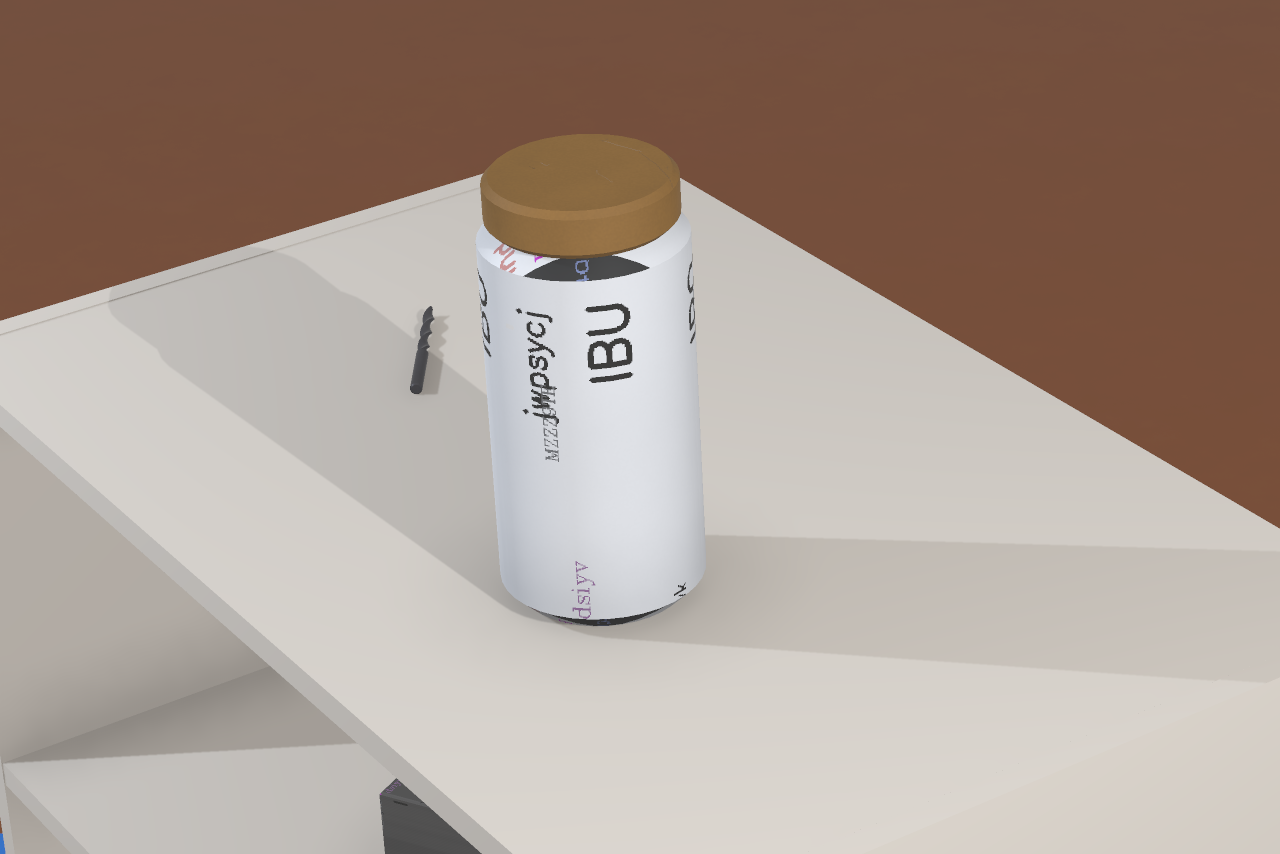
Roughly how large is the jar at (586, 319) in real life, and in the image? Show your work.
Real span ≈ 14.6 cm
Opposite edges: (578, 134), (601, 625)
Span in the image = √((601 − 578)² + (625 − 134)²) = 492 px
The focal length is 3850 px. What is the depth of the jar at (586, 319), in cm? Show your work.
Depth = focal length × real span ÷ span in the image = 3850 × 14.6 ÷ 492 = 114.2 cm
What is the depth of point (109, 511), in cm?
124.2
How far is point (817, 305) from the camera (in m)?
1.339
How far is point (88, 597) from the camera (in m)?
1.412
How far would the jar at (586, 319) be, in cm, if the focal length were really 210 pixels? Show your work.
Depth = focal length × real span ÷ span in the image = 210 × 14.6 ÷ 492 = 6.2 cm
